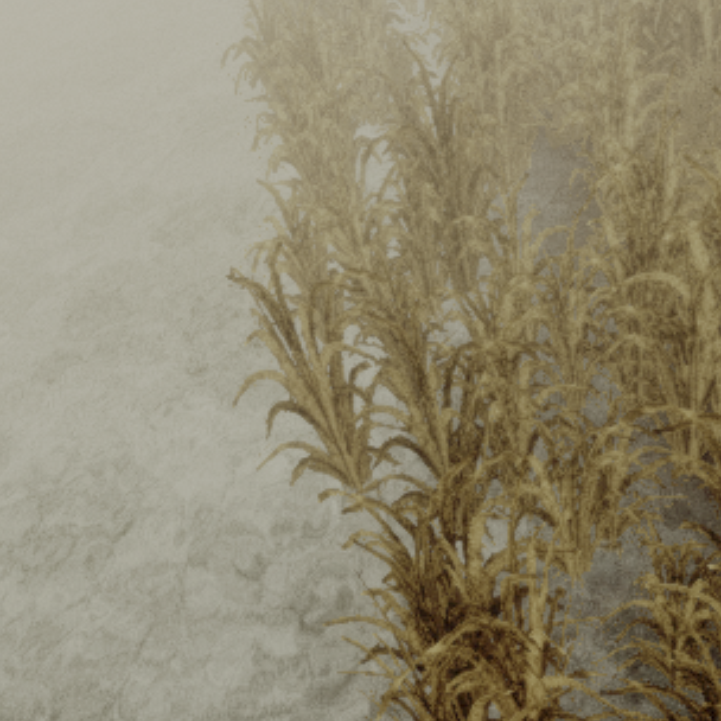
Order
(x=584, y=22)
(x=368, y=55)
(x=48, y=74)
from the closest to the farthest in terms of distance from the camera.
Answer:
(x=584, y=22)
(x=368, y=55)
(x=48, y=74)

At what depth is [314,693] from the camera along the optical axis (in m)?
4.23

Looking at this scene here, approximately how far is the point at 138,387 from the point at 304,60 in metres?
3.87

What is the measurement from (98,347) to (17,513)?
239 cm

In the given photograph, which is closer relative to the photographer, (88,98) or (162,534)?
(162,534)

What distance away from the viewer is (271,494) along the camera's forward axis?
5.68m

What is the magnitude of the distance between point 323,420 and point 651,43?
5048 millimetres

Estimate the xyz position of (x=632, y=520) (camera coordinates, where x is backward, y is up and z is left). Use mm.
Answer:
(-4380, -933, -1508)

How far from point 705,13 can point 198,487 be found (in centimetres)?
593

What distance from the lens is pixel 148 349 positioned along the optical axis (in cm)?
779

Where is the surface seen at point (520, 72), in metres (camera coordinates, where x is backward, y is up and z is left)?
(-7.39, 2.42, -1.34)

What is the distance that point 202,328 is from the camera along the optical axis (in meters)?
7.86

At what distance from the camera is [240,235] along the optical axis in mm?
9324

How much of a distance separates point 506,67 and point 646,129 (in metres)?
1.60

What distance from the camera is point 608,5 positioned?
9.25 meters

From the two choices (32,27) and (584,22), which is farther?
(32,27)

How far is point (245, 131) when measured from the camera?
12.1 metres

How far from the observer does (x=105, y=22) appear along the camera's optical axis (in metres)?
21.5

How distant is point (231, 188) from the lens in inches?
414

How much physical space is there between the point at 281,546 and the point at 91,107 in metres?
12.9

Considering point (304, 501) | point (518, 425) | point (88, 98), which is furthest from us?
point (88, 98)

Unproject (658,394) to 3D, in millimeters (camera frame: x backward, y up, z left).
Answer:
(-4583, -241, -1669)

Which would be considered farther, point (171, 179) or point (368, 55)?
point (171, 179)
